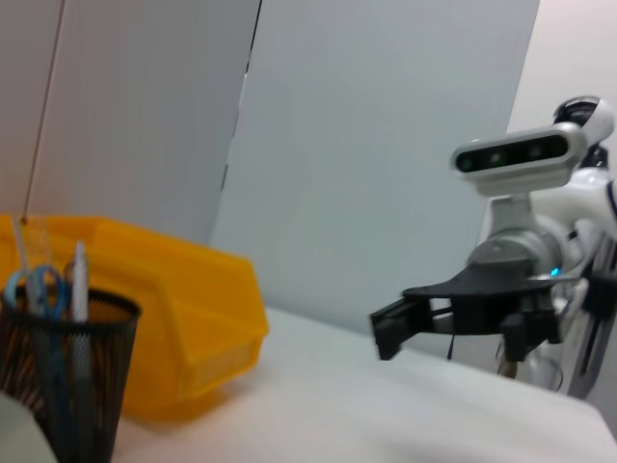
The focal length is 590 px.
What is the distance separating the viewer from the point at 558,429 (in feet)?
2.109

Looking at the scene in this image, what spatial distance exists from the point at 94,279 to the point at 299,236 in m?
0.482

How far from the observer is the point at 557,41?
7.973 ft

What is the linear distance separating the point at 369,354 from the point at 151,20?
48.4 cm

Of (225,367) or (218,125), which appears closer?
(225,367)

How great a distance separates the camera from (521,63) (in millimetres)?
812

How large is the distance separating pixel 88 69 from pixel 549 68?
2278 millimetres

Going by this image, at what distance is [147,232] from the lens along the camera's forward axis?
0.591 metres

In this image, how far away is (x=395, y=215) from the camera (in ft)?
2.845

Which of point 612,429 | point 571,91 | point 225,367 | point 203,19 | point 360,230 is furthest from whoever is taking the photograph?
point 571,91

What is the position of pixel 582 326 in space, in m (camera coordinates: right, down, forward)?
(0.909, 0.301, 1.922)

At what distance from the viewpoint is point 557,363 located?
5.887 ft

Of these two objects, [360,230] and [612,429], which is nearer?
[360,230]

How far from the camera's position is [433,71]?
844mm

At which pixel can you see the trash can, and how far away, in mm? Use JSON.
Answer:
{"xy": [193, 323], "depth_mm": 565}

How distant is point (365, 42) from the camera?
87.0 cm

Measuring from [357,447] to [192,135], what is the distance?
498 millimetres

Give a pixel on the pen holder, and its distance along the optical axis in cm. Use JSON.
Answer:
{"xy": [63, 381], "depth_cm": 33.7}

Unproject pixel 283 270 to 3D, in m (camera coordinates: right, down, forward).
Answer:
(-0.029, 0.058, 0.923)
